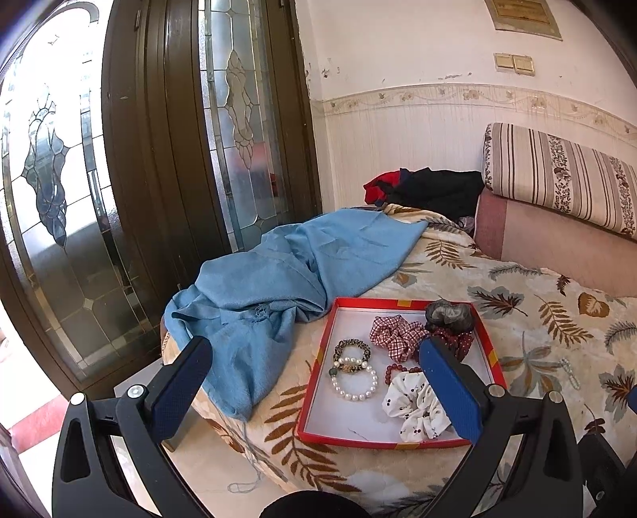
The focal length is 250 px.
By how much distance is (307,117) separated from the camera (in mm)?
1127

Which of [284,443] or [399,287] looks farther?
[399,287]

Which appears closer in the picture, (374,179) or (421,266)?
(421,266)

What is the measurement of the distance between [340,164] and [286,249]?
83.5 cm

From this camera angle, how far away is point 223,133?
2.835 ft

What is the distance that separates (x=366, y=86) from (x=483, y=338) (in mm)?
1181

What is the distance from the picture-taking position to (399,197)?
896mm

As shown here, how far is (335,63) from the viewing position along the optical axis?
97.9cm

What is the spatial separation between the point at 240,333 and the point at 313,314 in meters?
0.135

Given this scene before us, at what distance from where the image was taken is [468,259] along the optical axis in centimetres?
59.4

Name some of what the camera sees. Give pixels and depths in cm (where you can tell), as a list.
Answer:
- loose pearl bracelet [569,372]
- blue cloth [287,271]: 49.5 cm
- white spotted scrunchie [414,406]: 24.1 cm
- grey scrunchie [447,314]: 32.6 cm
- leopard band [352,346]
- checked scrunchie [393,332]: 33.8 cm

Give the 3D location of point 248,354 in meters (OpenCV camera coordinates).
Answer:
(-0.106, 0.136, 0.354)

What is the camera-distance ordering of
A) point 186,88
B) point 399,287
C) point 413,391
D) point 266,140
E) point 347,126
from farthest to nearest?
point 347,126, point 266,140, point 186,88, point 399,287, point 413,391

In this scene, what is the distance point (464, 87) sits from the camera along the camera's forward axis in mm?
654

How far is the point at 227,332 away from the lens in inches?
15.64

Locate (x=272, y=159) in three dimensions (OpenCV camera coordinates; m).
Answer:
(-0.214, -0.515, 1.087)

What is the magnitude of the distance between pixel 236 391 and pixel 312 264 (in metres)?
0.343

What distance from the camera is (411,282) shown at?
519 millimetres
